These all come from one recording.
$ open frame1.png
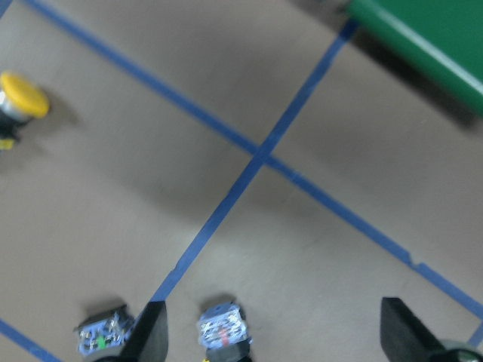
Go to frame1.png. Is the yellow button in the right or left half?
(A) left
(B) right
(A) left

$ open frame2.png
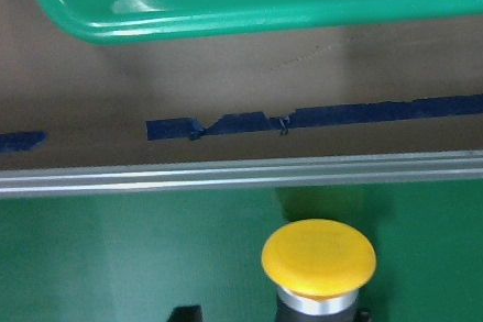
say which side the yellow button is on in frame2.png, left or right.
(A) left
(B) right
(B) right

